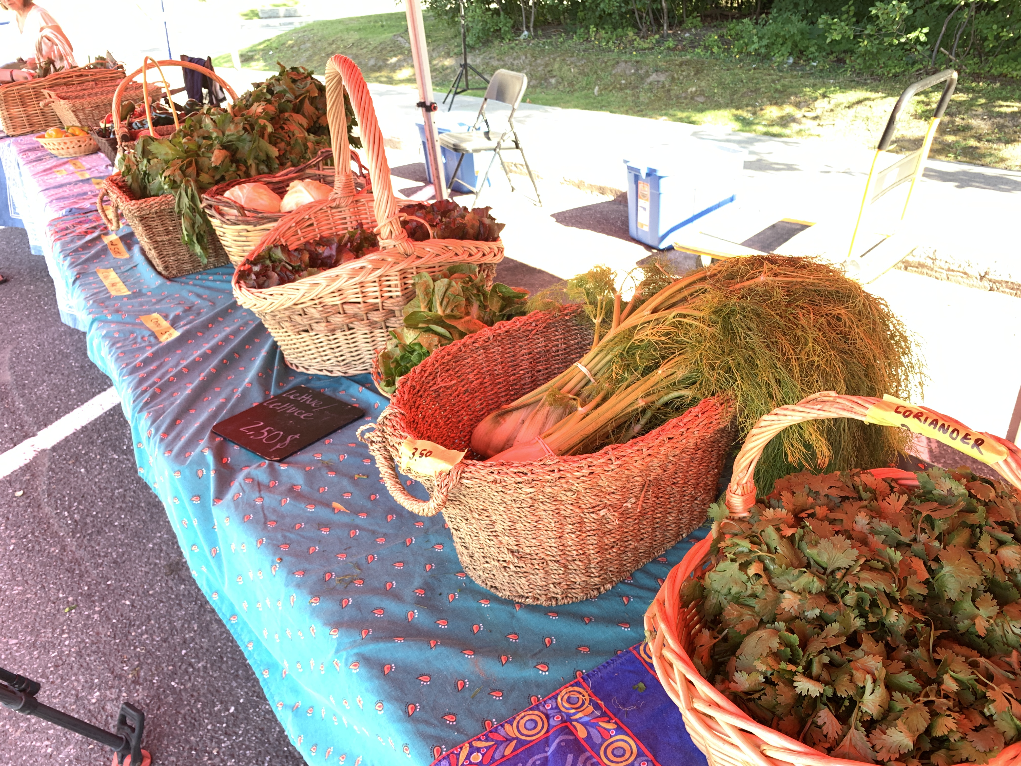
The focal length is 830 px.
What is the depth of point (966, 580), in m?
0.65
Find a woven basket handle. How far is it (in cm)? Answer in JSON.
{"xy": [371, 143], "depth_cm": 110.2}
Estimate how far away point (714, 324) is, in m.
0.86
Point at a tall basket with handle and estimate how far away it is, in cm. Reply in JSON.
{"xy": [366, 282], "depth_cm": 115.4}
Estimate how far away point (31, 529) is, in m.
1.70
